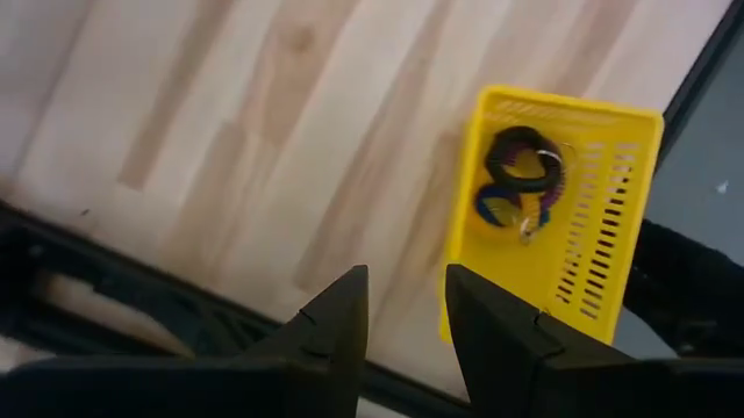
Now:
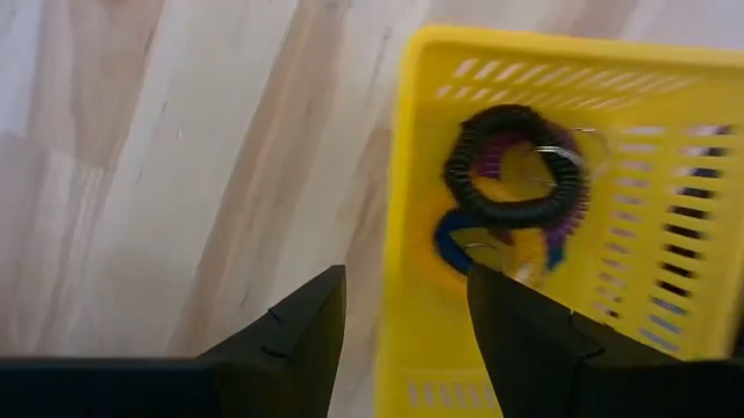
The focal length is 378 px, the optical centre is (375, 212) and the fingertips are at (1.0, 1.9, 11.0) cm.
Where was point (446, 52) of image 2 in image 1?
[495, 97]
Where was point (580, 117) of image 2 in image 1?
[561, 135]
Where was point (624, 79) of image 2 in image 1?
[584, 116]
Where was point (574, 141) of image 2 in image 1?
[558, 148]
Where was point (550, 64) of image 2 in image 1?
[547, 106]
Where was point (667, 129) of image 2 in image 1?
[606, 144]
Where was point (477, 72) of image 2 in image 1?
[508, 107]
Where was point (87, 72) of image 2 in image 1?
[278, 90]
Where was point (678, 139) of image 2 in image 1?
[611, 150]
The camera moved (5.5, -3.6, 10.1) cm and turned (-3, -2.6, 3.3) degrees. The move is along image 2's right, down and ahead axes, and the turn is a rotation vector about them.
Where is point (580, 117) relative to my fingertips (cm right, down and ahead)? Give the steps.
Same point in image 1: (561, 135)
Lens distortion: small, but the parallax is too slight for a reliable depth
Depth ≈ 15.3 cm
Right of the camera = (x - centre x) · depth / focal length = (580 - 375) · 15.3 / 378 = 8.3 cm
Down from the camera = (y - centre y) · depth / focal length = (117 - 212) · 15.3 / 378 = -3.8 cm
Offset = (right, down, depth) - fingertips = (8.3, -3.8, 15.3) - (1.0, 1.9, 11.0) = (7.3, -5.7, 4.3) cm
Between the fingers? no
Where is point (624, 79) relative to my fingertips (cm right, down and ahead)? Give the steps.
Same point in image 1: (584, 116)
Lens distortion: small
Without the rotation = (584, 116) rotated by (3, 2.6, -3.3) degrees = (604, 79)
Parallax in x = 604 - 624 = -20 px
Pixels from centre = 604 - 375 = 229 px
Depth = (focal length · move right - pixels from centre · move ahead) / parallax = (378 · 5.5 - 229 · 10.1) / (-20) = (2079 - 2312.9) / (-20) = -233.9 / (-20) = 11.7 cm
Right of the camera = (x - centre x) · depth / focal length = (624 - 375) · 11.7 / 378 = 7.7 cm
Down from the camera = (y - centre y) · depth / focal length = (79 - 212) · 11.7 / 378 = -4.1 cm
Offset = (right, down, depth) - fingertips = (7.7, -4.1, 11.7) - (1.0, 1.9, 11.0) = (6.7, -6.0, 0.7) cm
Between the fingers? no
